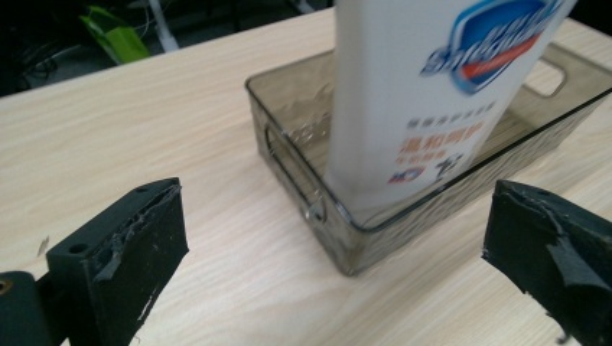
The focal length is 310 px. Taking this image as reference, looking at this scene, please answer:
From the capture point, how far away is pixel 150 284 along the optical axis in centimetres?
7.4

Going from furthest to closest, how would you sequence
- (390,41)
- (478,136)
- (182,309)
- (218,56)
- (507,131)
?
(218,56), (507,131), (182,309), (478,136), (390,41)

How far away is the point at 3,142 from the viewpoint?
30.7 centimetres

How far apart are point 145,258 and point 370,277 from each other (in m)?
0.186

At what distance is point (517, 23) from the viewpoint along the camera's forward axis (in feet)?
0.367

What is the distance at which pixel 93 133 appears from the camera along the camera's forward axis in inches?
12.42

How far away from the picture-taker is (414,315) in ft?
0.696

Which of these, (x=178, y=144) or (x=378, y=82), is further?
(x=178, y=144)

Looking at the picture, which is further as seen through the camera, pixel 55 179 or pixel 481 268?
pixel 55 179

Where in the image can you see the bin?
(303, 144)

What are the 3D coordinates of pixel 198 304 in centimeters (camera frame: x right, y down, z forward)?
(-7.4, 9.1, 21.6)

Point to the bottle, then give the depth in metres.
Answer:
[426, 87], 0.124 metres

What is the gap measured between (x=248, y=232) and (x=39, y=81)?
1630mm

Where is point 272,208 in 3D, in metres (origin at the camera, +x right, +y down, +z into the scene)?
(-0.028, 0.029, 0.263)

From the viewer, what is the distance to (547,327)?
20.7 cm

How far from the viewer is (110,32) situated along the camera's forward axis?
1075 mm

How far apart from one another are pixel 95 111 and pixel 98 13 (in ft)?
3.441

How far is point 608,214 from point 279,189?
27.6cm

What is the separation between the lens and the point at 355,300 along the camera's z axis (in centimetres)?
21.8
